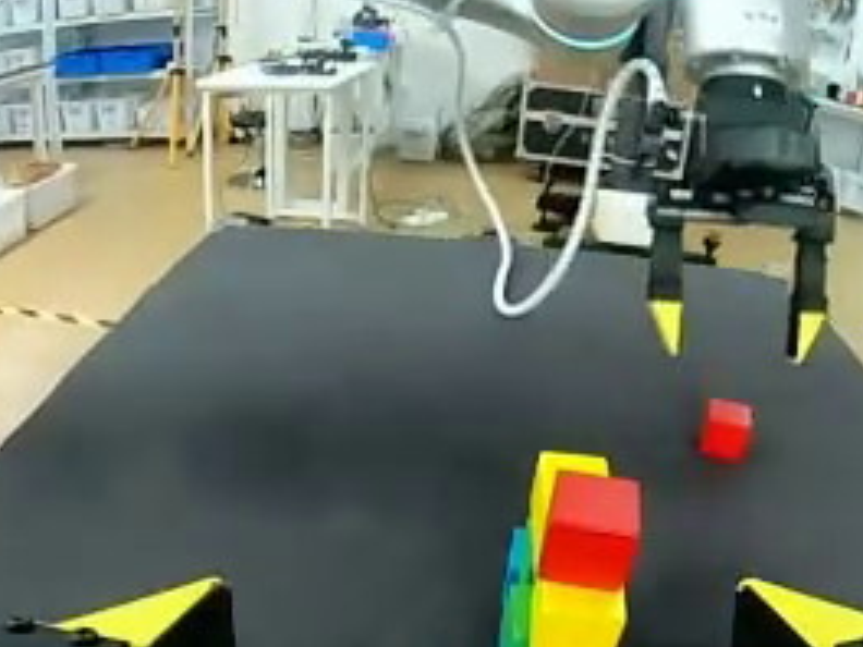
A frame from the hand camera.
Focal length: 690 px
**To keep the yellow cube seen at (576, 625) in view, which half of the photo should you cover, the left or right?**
Left.

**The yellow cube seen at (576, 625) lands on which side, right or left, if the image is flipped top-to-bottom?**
Right.

